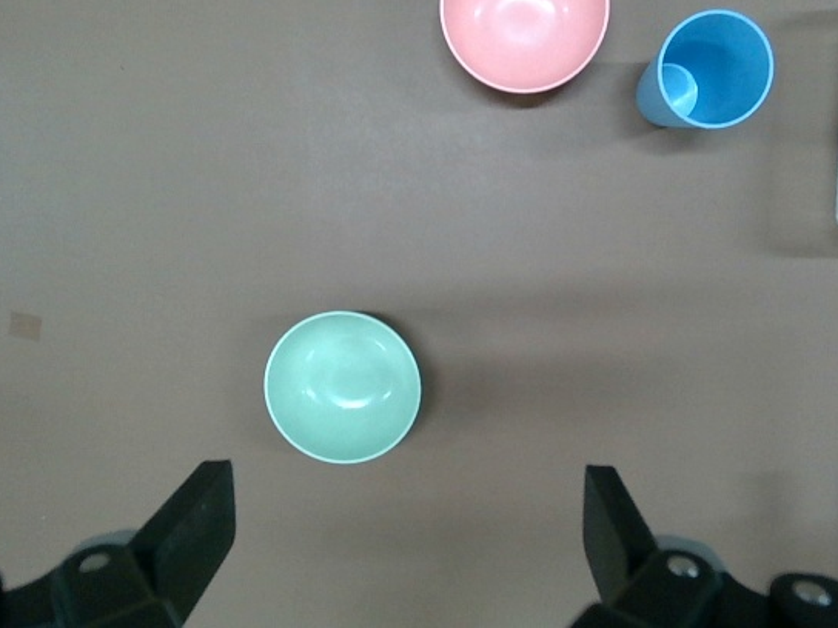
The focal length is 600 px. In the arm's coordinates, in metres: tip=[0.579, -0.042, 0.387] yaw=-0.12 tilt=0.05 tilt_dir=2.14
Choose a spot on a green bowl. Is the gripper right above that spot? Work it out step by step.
Green bowl: at (342, 387)
Where the gripper would land: (450, 290)
Offset right in the image ≈ -0.101 m
Offset up in the image ≈ -0.089 m
Image right, in the arm's axes = (cos(yaw), sin(yaw)) = (cos(-0.12), sin(-0.12)) = (0.993, -0.120)
Image up, in the arm's axes = (-sin(yaw), cos(yaw)) = (0.120, 0.993)
Move = offset right × image right + offset up × image up = -0.101 × (0.993, -0.120) + (-0.089) × (0.120, 0.993) = (-0.111, -0.076) m
New position = tip + move = (0.579, -0.042) + (-0.111, -0.076) = (0.468, -0.118) m
Length of the move = √((-0.111)² + (-0.076)²) = 0.135 m
Lined up (within 0.02 m)? 0.135 ≥ 0.02, so no
